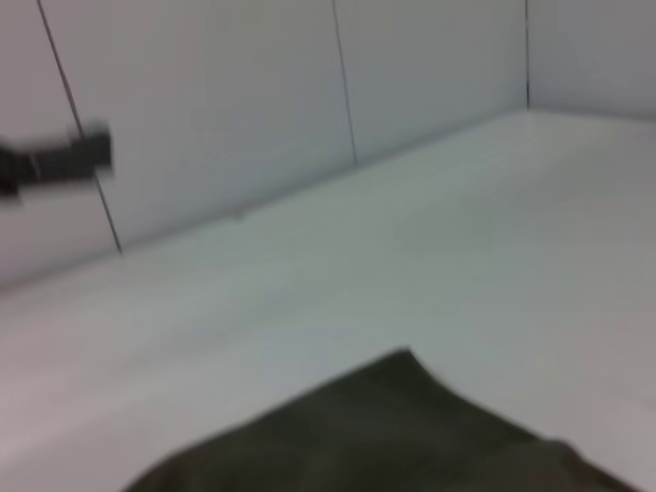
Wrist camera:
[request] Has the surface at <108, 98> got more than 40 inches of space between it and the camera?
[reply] no
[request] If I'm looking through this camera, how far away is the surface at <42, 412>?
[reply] 48.7 centimetres
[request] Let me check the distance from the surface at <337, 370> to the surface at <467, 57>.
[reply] 72.4 centimetres
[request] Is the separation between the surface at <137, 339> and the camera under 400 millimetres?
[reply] no
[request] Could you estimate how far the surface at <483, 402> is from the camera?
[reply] 41.5 centimetres
